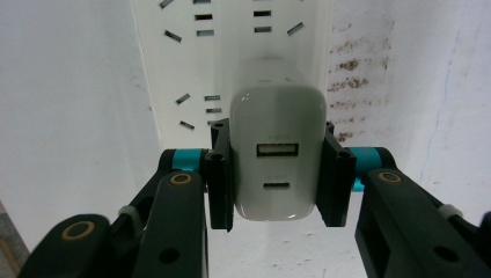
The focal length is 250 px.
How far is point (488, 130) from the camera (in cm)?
16.4
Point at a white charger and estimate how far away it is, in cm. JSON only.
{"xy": [278, 104], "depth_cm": 8.0}
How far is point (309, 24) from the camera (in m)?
0.109
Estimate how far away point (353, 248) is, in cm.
20.6
